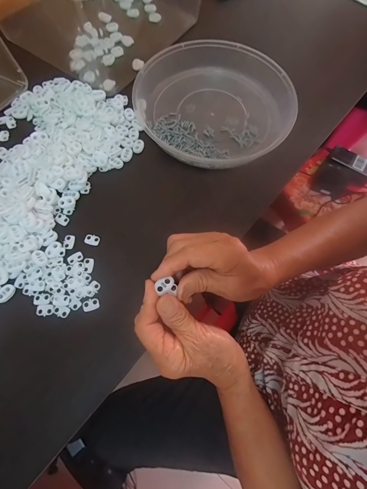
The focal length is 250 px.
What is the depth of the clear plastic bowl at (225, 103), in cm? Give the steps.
Endpoints: (132, 103), (298, 103)
True size: about 25.0 cm
Size in the image = 298 - 132 = 166 px
Distance from the camera = focal length * true size / size in the image = 250 * 25.0 / 166 = 37.7 cm
